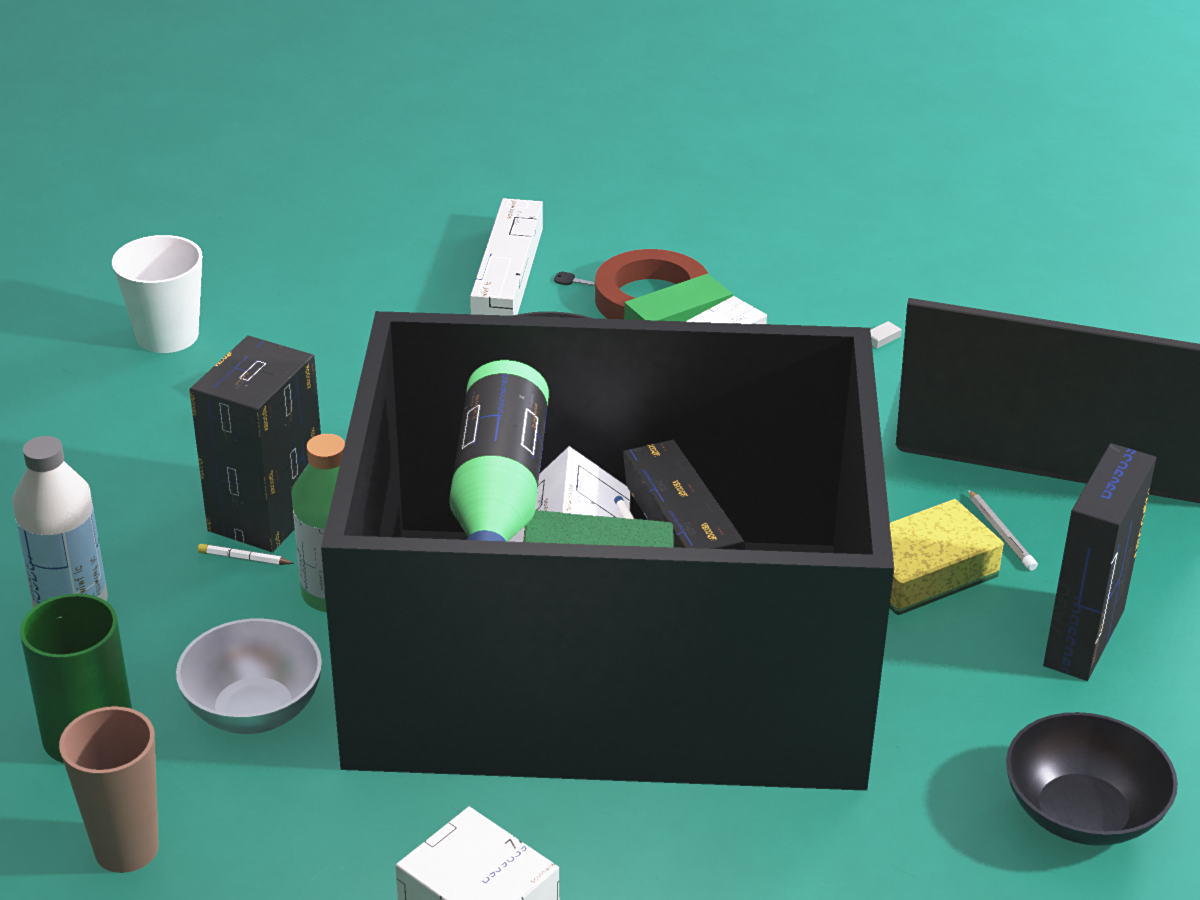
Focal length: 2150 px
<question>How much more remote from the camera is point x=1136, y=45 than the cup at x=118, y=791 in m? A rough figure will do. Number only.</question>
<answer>1.1</answer>
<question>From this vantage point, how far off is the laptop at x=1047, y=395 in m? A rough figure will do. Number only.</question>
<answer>1.9</answer>
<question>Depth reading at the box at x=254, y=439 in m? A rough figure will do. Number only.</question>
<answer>1.8</answer>
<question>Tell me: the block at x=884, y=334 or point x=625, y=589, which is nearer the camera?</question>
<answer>point x=625, y=589</answer>
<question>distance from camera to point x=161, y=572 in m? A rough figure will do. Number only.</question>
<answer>1.8</answer>
